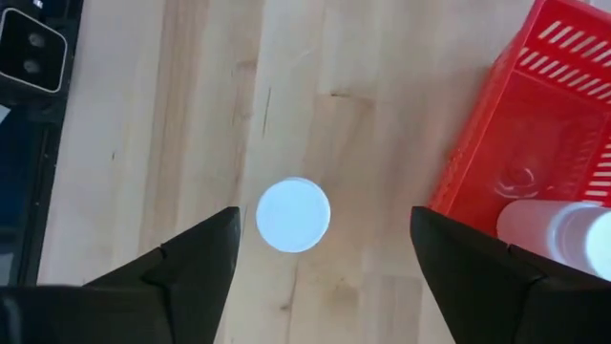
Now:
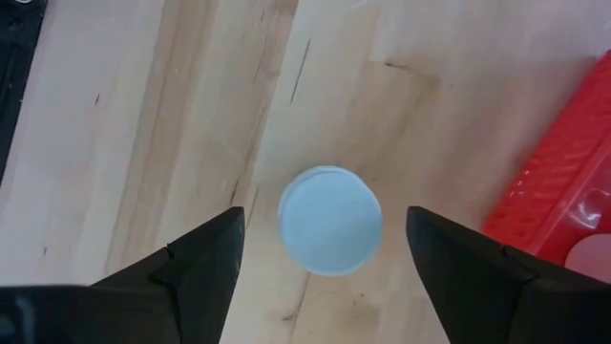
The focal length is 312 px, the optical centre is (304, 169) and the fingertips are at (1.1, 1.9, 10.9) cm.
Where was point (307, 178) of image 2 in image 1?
[274, 187]
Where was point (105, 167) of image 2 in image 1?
[125, 208]
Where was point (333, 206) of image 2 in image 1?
[294, 204]
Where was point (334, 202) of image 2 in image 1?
[294, 201]
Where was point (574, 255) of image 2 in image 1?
[501, 220]
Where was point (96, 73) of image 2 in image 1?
[111, 135]
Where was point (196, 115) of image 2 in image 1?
[191, 156]
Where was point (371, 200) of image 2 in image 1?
[323, 199]
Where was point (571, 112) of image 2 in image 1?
[478, 108]
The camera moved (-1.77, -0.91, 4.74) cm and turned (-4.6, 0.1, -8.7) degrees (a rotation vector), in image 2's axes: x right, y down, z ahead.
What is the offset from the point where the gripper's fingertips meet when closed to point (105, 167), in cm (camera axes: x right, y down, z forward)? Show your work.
Match in image 1: (125, 208)
Lens distortion: small
Without the rotation = (125, 208) rotated by (4.6, -0.1, 8.7) degrees = (123, 155)
Parallax in x = 123 − 105 = 18 px
Pixels from centre = 123 − 304 = -181 px
Depth = (focal length × move right − pixels from centre × move ahead) / parallax = (312 × (-1.77) − (-181) × 4.74) / 18 = (-552.24 − (-857.94)) / 18 = 305.7 / 18 = 17.0 cm
Right of the camera ≈ -11.0 cm
Down from the camera ≈ -0.1 cm
Offset = (right, down, depth) − fingertips = (-11.0, -0.1, 17.0) − (1.1, 1.9, 10.9) = (-12.1, -2.0, 6.1) cm
Would closing now pinch that exact spot? no
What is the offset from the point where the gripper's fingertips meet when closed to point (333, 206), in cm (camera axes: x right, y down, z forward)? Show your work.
Match in image 1: (294, 204)
Lens distortion: small
Without the rotation = (294, 204) rotated by (4.6, -0.1, 8.7) degrees = (290, 177)
Parallax in x = 290 − 333 = -43 px
Pixels from centre = 290 − 304 = -14 px
Depth = (focal length × move right − pixels from centre × move ahead) / parallax = (312 × (-1.77) − (-14) × 4.74) / (-43) = (-552.24 − (-66.36)) / (-43) = -485.88 / (-43) = 11.3 cm
Right of the camera = (x − centre x) × depth / focal length = (333 − 304) × 11.3 / 312 = 1.1 cm
Down from the camera = (y − centre y) × depth / focal length = (206 − 169) × 11.3 / 312 = 1.3 cm
Offset = (right, down, depth) − fingertips = (1.1, 1.3, 11.3) − (1.1, 1.9, 10.9) = (0.0, -0.6, 0.4) cm
Would closing now pinch that exact spot? maybe
